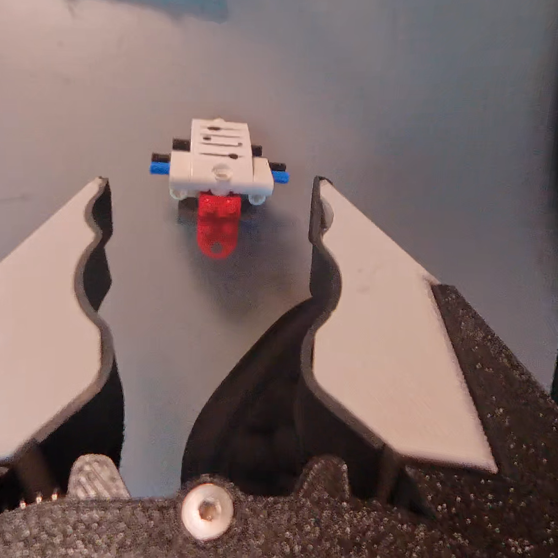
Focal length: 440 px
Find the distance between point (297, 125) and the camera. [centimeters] It's 20.5 centimeters away.
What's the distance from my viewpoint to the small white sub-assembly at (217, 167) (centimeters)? Its depth is about 16.4 centimeters.
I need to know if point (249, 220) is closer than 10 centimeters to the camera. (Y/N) N
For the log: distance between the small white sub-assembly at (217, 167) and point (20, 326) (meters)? Estimated: 0.104 meters.
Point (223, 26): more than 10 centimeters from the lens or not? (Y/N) Y
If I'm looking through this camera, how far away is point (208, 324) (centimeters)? 18.7 centimeters.
